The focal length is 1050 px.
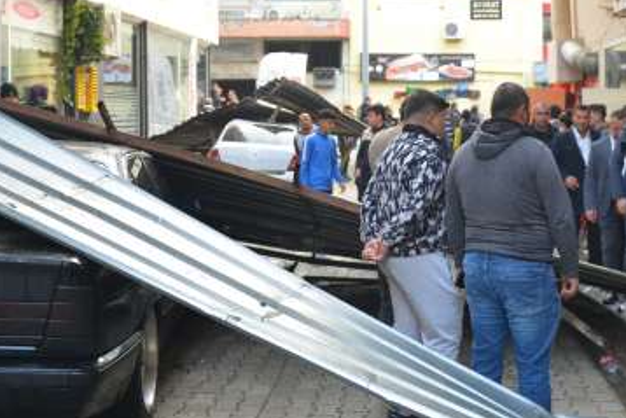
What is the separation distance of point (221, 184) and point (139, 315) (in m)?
2.59

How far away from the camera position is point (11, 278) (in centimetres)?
449

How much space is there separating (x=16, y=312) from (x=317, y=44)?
37971 mm

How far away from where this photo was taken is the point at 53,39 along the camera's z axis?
16.7 m

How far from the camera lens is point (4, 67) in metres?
14.3

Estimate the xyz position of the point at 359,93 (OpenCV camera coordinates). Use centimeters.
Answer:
(182, -453, 4116)

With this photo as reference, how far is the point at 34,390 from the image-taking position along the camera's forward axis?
4.42 meters

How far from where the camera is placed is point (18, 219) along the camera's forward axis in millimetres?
4444

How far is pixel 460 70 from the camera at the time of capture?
41.0 metres

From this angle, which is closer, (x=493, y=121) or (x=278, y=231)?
(x=493, y=121)

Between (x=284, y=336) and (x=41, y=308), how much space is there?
1091 millimetres

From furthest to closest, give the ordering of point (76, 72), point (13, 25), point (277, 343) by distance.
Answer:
1. point (76, 72)
2. point (13, 25)
3. point (277, 343)

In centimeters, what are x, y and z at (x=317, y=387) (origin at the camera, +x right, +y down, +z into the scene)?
(3, 112, 677)

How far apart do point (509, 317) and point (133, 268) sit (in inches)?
71.3

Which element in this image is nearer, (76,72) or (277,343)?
(277,343)

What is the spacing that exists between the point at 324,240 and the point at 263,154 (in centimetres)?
1041

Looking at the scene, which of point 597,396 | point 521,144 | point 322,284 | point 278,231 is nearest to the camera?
point 521,144

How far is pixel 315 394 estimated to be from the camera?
659 cm

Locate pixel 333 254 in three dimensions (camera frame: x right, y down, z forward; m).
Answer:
(0.16, 0.34, 8.17)

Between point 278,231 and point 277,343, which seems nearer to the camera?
point 277,343

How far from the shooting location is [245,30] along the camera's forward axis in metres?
40.5

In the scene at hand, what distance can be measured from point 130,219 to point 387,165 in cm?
144

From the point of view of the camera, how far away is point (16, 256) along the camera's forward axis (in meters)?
4.52
